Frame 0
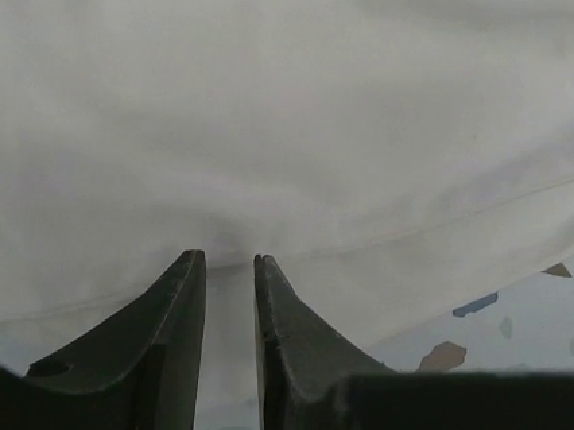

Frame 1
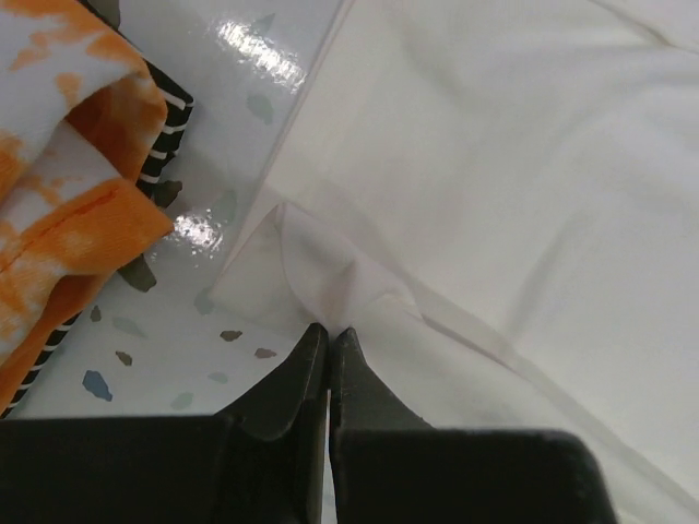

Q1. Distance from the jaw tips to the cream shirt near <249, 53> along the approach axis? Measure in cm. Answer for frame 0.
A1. 5.7 cm

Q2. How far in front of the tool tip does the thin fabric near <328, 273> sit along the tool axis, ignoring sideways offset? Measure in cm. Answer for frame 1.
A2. 3.2 cm

